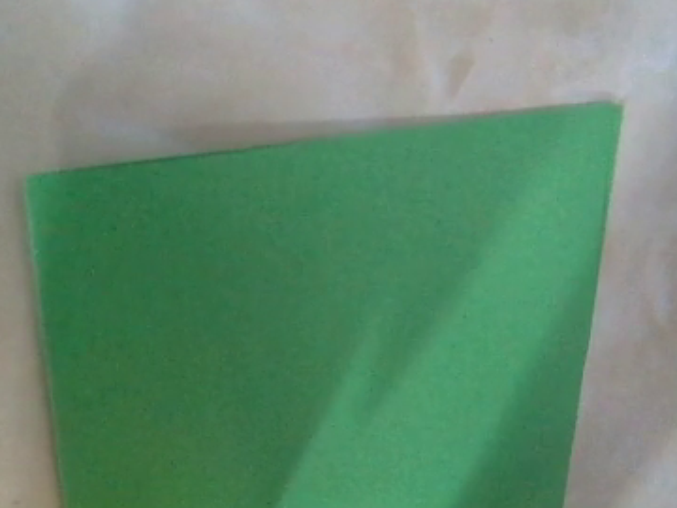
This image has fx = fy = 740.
sensor-to-point at (234,85) distance: 0.078 m.
sensor-to-point at (555,488) distance: 0.144 m.
sensor-to-point at (125,463) distance: 0.077 m.
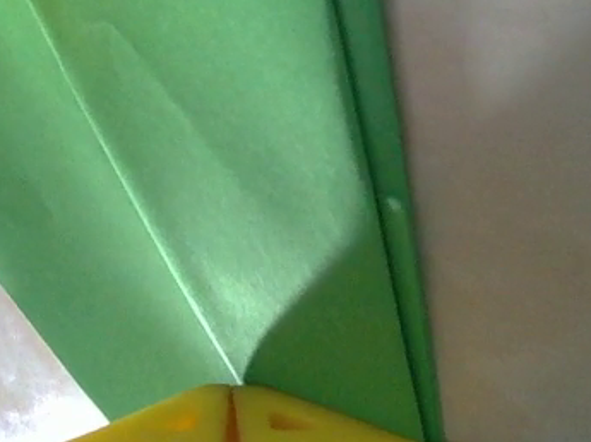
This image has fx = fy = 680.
sensor-to-point at (60,401) distance: 0.130 m.
sensor-to-point at (182,45) distance: 0.074 m.
sensor-to-point at (187,127) distance: 0.079 m.
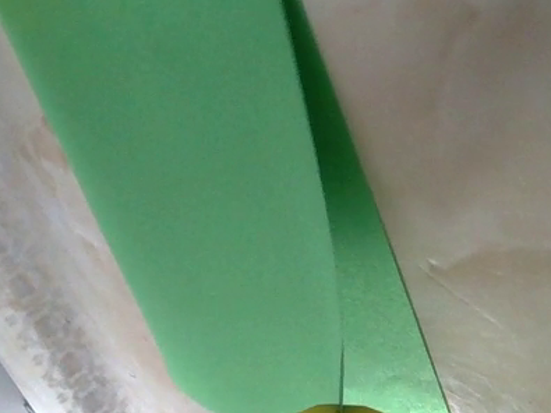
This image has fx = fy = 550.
sensor-to-point at (281,89) distance: 0.083 m.
sensor-to-point at (318,29) distance: 0.074 m.
sensor-to-point at (141,155) distance: 0.126 m.
